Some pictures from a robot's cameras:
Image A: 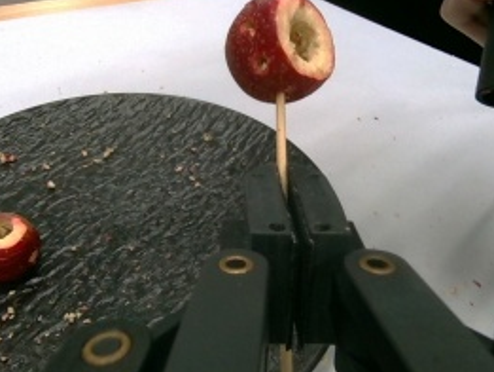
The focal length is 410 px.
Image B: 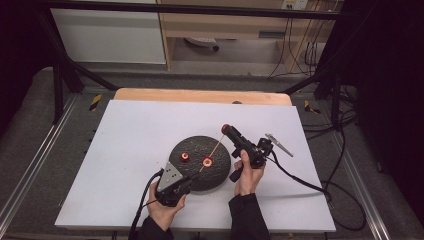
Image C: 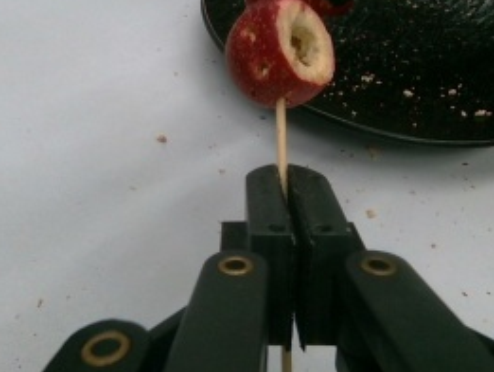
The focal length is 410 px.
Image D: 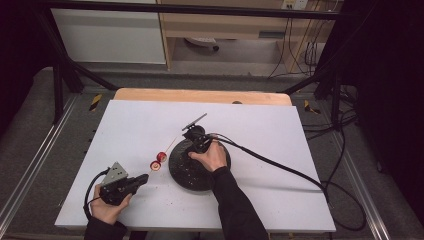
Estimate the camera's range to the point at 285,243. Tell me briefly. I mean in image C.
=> Roughly 0.078 metres from the viewpoint.
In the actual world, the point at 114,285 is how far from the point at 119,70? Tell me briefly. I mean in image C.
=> About 0.119 metres.
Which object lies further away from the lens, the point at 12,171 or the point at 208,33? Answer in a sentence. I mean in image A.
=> It would be the point at 208,33.
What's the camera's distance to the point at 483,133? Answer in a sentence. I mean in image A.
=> It's roughly 0.325 metres from the lens.
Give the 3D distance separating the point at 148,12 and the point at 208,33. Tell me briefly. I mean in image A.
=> Close to 0.076 metres.
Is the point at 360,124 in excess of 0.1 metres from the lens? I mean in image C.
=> Yes
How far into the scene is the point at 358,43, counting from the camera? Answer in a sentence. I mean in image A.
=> The point at 358,43 sits about 0.437 metres away.
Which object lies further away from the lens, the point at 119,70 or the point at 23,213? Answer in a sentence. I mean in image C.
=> The point at 119,70 is farther.
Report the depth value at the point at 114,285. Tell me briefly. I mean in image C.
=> 0.143 metres or so.
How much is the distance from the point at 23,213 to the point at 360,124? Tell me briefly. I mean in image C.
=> Roughly 0.138 metres.
